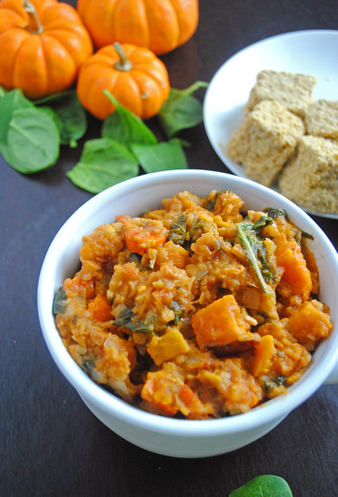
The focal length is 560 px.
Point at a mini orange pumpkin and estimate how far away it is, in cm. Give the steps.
Location: (123, 80)
Endpoints: (77, 80), (168, 81)
Size in pixels = √((168 − 77)² + (81 − 80)²) = 91 px
True size ≈ 6.2 cm
Depth = focal length × true size ÷ size in pixels = 560 × 6.2 ÷ 91 = 38.2 cm
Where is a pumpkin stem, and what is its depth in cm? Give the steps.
Location: (123, 59)
Endpoints: (116, 42), (126, 70)
Size in pixels = √((126 − 116)² + (70 − 42)²) = 30 px
True size ≈ 2.1 cm
Depth = focal length × true size ÷ size in pixels = 560 × 2.1 ÷ 30 = 39.2 cm
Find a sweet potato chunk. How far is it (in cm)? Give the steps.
Location: (221, 324)
Endpoints: (191, 324), (248, 324)
Size in pixels = 248 − 191 = 57 px
True size ≈ 2.3 cm
Depth = focal length × true size ÷ size in pixels = 560 × 2.3 ÷ 57 = 22.6 cm
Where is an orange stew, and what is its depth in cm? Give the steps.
Location: (195, 306)
Endpoints: (56, 315), (322, 304)
Size in pixels = √((322 − 56)² + (315 − 304)²) = 266 px
True size ≈ 11.3 cm
Depth = focal length × true size ÷ size in pixels = 560 × 11.3 ÷ 266 = 23.8 cm
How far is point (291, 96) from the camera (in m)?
0.376
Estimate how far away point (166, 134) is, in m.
0.391
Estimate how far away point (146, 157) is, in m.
0.368
